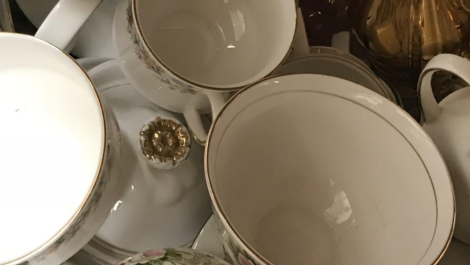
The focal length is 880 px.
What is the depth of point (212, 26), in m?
0.421
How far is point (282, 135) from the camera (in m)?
0.380
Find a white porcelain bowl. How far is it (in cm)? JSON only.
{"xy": [328, 190], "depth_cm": 39.3}
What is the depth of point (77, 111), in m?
0.378
